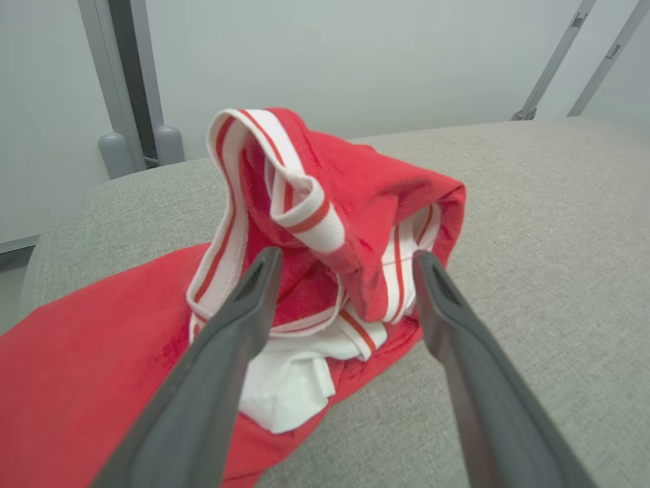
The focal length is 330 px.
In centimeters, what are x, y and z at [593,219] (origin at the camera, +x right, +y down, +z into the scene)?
(26.0, -2.3, 29.7)

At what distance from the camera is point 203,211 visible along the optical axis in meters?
0.26

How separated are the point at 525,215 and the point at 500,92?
0.80 m

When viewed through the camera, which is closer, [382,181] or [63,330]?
[382,181]

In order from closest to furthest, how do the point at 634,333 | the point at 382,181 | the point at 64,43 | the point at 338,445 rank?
the point at 382,181 < the point at 338,445 < the point at 634,333 < the point at 64,43

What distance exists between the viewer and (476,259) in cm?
23.8

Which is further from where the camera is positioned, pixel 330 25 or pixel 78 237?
pixel 330 25

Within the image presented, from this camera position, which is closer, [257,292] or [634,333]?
[257,292]

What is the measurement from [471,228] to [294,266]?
183mm

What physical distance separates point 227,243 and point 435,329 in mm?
87

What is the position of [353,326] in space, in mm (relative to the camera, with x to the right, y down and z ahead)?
(12, 36, 144)

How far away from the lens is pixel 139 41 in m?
0.45

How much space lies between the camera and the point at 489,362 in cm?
6.5

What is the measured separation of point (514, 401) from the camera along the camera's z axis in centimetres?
5.8

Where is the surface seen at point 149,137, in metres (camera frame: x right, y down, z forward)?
(-0.285, -0.174, 0.552)

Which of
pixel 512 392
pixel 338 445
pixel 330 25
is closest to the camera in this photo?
pixel 512 392

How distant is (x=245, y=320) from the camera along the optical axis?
7.9cm

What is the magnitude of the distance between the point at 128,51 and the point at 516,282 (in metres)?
0.55

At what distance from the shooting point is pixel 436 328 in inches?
3.17

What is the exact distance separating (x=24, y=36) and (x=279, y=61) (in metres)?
0.33

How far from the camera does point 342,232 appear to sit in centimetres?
10.2

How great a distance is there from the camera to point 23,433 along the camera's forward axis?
5.59 inches

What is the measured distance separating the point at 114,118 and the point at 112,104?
2.3cm
